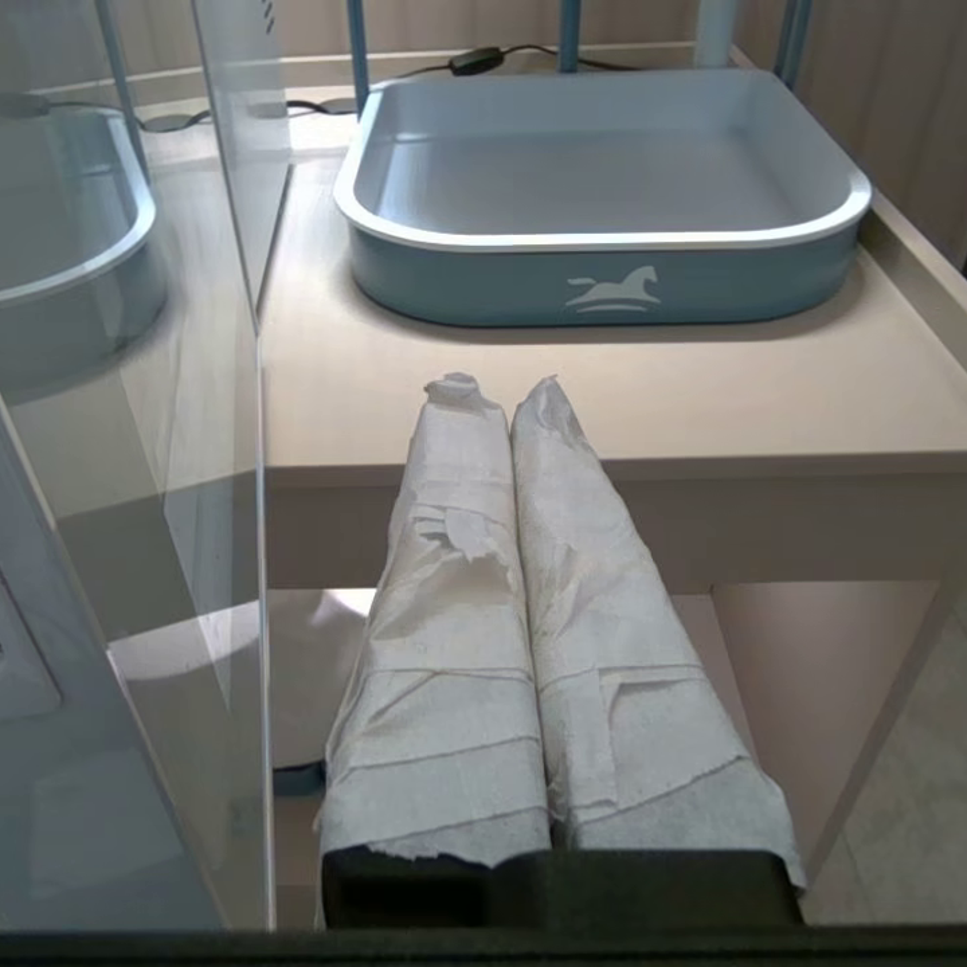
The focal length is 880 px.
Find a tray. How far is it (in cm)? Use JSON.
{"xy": [567, 199], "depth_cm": 70.2}
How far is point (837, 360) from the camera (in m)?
0.506
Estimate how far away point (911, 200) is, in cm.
107.2
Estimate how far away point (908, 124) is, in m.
1.017
